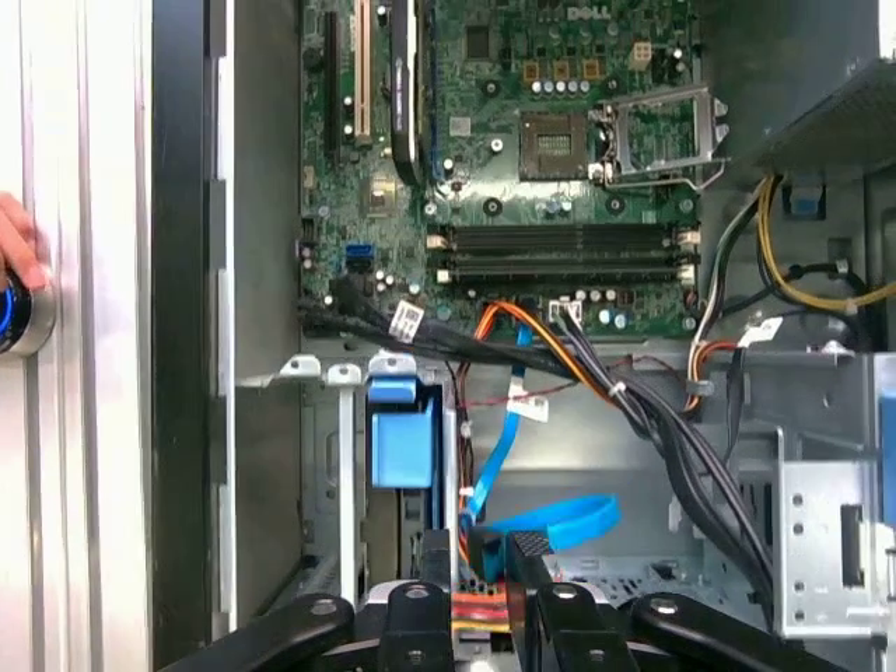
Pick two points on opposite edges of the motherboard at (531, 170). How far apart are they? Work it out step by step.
Actual size ≈ 22.4 cm
Endpoints: (303, 170), (675, 170)
Size in the image = 675 − 303 = 372 px
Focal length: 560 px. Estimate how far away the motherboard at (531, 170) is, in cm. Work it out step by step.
Depth = focal length × actual size / size in the image = 560 × 22.4 / 372 = 33.7 cm
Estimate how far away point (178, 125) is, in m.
0.190
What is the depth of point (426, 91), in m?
0.294
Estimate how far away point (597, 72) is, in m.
0.335
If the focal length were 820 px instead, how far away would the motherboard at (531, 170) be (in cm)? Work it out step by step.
Depth = focal length × actual size / size in the image = 820 × 22.4 / 372 = 49.4 cm
